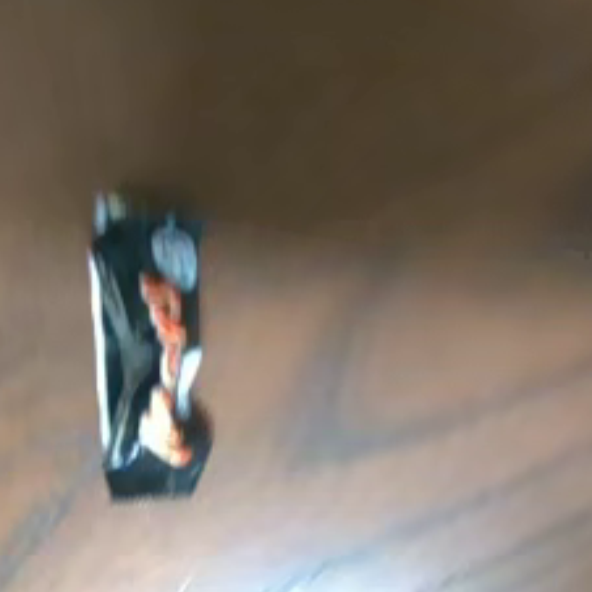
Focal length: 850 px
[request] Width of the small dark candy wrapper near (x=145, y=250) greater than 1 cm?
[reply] Yep.
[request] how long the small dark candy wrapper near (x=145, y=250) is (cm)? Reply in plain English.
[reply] It comes to about 8 cm.
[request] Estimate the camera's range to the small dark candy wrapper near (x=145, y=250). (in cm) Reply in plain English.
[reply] Close to 23 cm.
